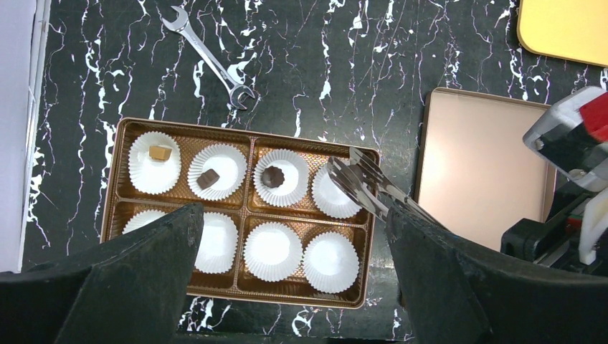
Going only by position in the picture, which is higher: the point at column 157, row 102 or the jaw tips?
The point at column 157, row 102.
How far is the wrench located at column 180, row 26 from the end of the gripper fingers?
About 39 centimetres.
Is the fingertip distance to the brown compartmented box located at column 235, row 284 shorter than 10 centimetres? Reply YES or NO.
NO.
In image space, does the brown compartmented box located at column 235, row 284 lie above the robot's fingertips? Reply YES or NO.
NO.
